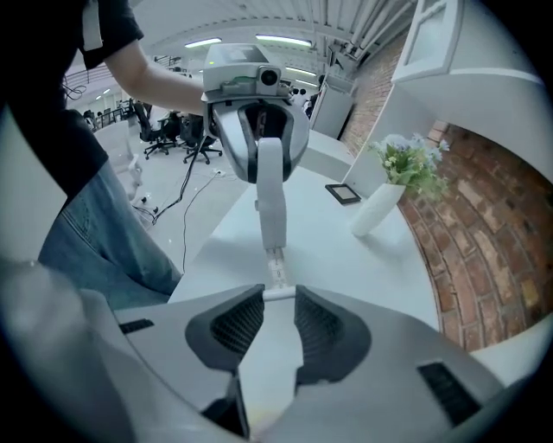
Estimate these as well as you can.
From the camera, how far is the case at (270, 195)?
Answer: 0.3ft.
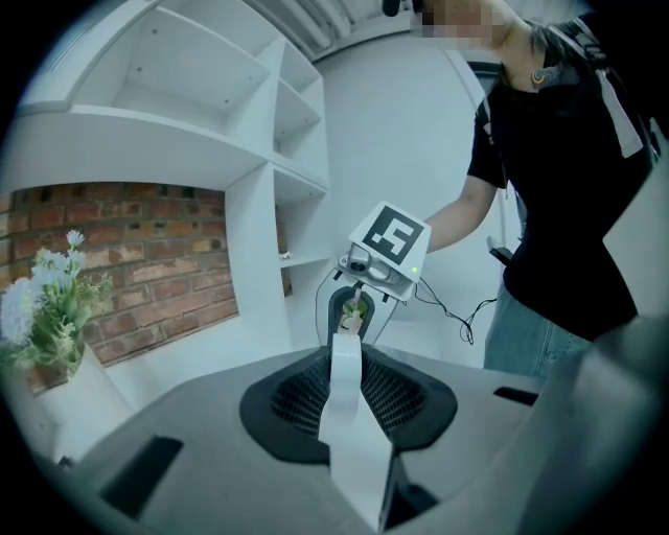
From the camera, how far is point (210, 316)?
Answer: 1.4ft.
